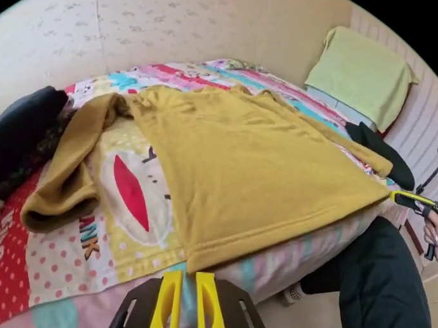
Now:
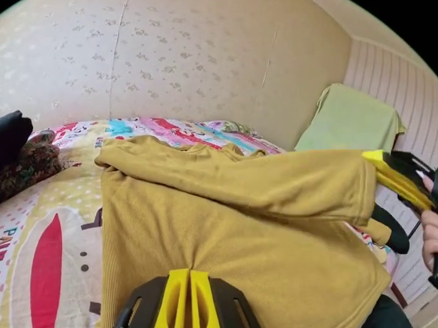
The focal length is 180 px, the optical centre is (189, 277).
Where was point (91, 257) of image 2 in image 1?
[157, 176]
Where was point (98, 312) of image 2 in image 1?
[173, 202]
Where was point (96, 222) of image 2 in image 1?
[151, 156]
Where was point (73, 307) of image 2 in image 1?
[156, 202]
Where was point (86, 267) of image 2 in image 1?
[156, 182]
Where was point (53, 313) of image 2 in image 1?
[144, 206]
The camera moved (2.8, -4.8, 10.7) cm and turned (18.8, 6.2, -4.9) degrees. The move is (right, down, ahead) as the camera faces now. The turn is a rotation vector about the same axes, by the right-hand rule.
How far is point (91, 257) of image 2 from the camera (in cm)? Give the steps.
In image 1: (157, 176)
Lens distortion: too large to triangulate
Depth by eye ≈ 15.2 cm
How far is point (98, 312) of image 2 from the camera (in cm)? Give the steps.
In image 1: (173, 202)
Lens distortion: too large to triangulate
Depth by eye ≈ 12.1 cm
